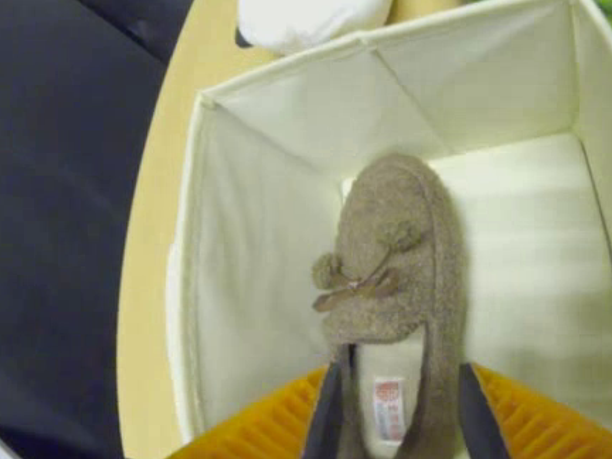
20 cm: is the small bow located at (347, 292) farther than that from the camera? -> yes
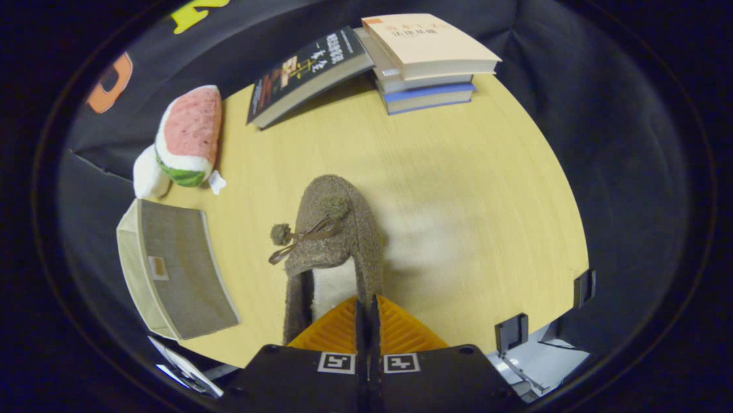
66 cm: is the dark book located at (308, 74) farther than that from the camera? -> no
